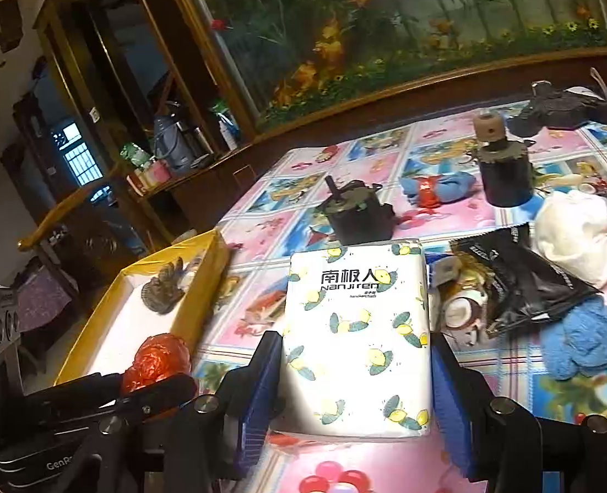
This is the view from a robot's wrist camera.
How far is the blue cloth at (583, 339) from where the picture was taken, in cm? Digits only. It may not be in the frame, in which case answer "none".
13.0
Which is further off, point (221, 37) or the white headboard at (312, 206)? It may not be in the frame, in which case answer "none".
none
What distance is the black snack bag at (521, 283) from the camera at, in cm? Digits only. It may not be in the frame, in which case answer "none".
16.5
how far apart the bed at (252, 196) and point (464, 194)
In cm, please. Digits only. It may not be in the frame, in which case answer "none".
none
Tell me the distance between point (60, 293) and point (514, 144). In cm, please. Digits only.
400.4
